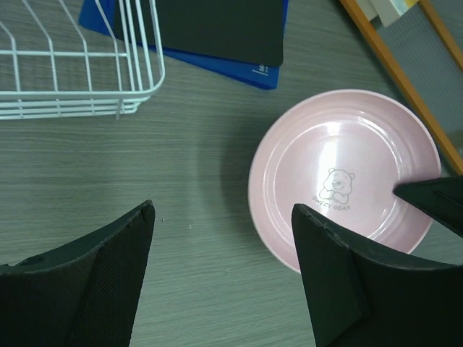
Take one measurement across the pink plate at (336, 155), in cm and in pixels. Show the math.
Physical size: about 19.9 cm
Edges: (249, 192), (439, 160)
Apparent size = sqrt((439 - 249)^2 + (192 - 160)^2) = 193 px
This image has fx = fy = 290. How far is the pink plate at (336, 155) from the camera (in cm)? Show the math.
Distance from the camera = focal length * physical size / apparent size = 290 * 19.9 / 193 = 29.9 cm
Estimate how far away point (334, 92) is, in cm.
27.1
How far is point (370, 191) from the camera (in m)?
0.31
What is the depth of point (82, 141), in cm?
29.6
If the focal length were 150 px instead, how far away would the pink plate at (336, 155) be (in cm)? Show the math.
Distance from the camera = focal length * physical size / apparent size = 150 * 19.9 / 193 = 15.5 cm
